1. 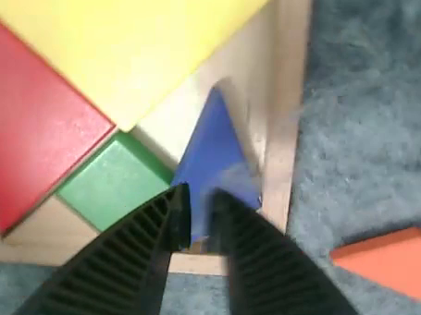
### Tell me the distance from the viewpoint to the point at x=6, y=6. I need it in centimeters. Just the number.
13.1

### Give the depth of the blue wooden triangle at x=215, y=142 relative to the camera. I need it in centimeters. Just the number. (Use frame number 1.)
14.4

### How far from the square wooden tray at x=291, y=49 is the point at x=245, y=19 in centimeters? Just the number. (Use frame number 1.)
1.7

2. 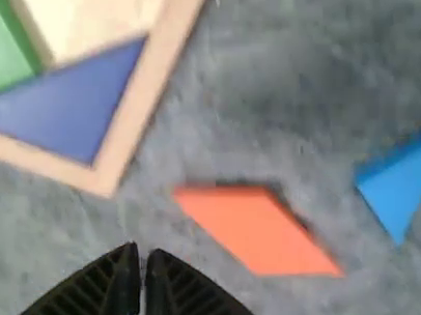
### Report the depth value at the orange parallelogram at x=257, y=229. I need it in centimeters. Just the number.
17.3

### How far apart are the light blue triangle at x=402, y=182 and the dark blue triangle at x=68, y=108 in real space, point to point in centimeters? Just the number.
11.7

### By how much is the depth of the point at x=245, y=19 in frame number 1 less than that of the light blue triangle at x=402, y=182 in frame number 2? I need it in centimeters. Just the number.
4.2

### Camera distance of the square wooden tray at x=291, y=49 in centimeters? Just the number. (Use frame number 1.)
12.9

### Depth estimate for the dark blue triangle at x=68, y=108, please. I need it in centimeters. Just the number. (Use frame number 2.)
15.0

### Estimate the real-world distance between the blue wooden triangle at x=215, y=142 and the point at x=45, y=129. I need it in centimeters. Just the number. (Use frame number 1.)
5.9

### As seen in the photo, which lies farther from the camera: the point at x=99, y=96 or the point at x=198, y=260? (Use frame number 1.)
point at x=198, y=260

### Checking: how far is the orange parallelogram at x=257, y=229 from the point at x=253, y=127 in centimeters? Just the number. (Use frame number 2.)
3.8

